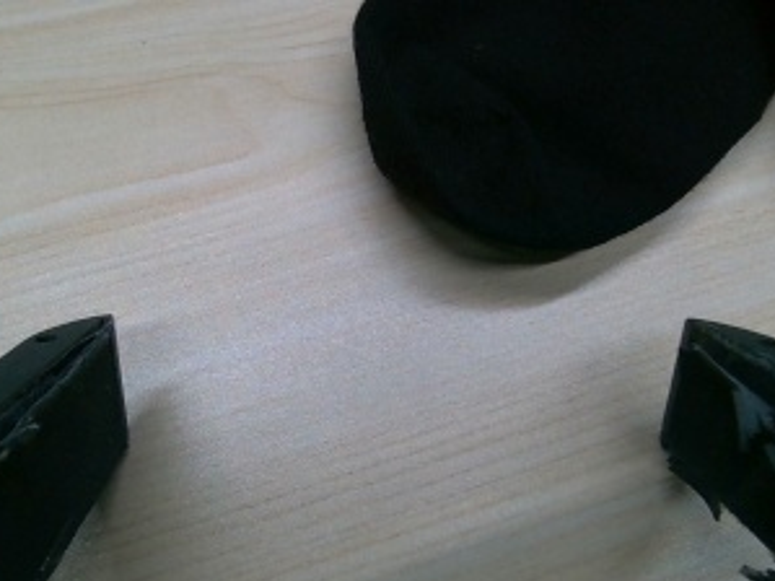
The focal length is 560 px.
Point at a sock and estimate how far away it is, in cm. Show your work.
Location: (555, 110)
Opposite edges: (366, 125), (750, 125)
Span in the image = 750 - 366 = 384 px
True span ≈ 8.6 cm
Depth = focal length × true span / span in the image = 560 × 8.6 / 384 = 12.5 cm
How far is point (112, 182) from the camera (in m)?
0.122
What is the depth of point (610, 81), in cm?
12.6
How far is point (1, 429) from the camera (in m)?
0.062
